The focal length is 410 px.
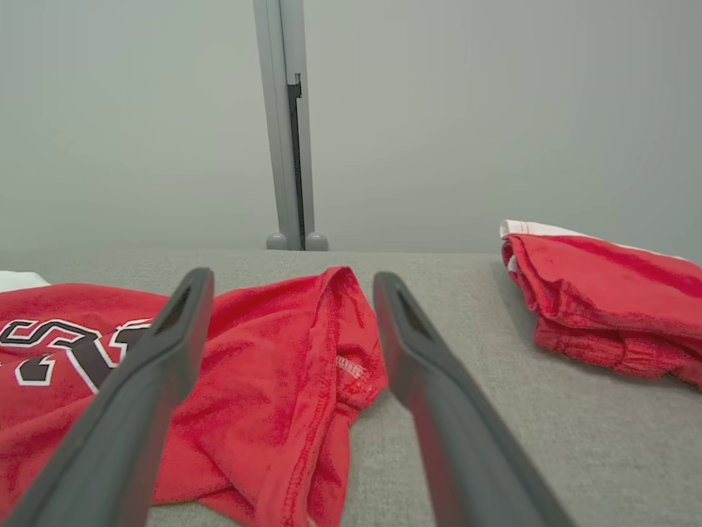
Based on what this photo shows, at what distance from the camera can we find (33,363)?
0.20 meters

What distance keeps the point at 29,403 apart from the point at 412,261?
31.5 cm

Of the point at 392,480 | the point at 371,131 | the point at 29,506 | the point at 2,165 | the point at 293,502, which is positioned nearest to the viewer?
the point at 29,506

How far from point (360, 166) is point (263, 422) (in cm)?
49.9

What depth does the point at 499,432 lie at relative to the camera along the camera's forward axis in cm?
6.9

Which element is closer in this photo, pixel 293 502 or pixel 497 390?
pixel 293 502

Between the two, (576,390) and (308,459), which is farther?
(576,390)

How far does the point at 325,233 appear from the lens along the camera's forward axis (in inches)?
27.51

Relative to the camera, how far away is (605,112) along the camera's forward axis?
57.8 cm

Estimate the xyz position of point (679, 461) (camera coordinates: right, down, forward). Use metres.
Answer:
(0.161, 0.097, 0.214)

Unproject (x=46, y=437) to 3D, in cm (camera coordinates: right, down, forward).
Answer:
(-14.7, 8.5, 17.7)

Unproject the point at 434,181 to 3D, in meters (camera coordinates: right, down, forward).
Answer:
(0.124, -0.127, 0.639)

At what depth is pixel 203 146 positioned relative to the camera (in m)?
0.63

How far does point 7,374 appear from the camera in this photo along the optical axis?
0.20 metres

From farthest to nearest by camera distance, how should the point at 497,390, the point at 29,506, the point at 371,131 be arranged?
the point at 371,131
the point at 497,390
the point at 29,506

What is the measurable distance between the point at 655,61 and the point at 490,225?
0.933 ft

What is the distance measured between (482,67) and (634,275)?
36.6 centimetres

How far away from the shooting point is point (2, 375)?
0.641ft

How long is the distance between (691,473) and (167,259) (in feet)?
1.35

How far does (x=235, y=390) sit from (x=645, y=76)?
0.64m

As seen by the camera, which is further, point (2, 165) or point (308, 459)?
point (2, 165)

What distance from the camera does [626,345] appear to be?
24.9 centimetres

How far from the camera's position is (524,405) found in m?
0.24
